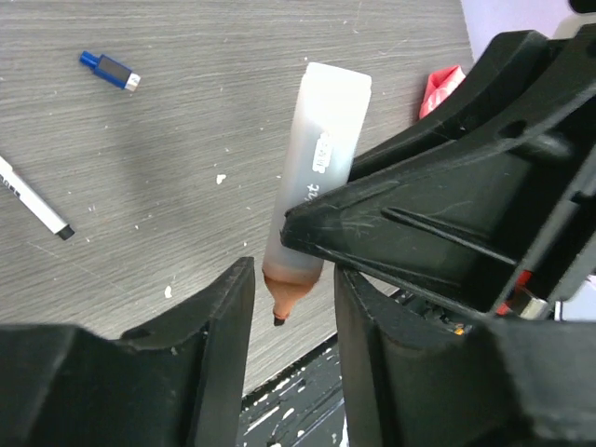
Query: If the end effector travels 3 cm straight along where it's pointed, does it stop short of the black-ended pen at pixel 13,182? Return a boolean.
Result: true
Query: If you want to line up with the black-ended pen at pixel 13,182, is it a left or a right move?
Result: left
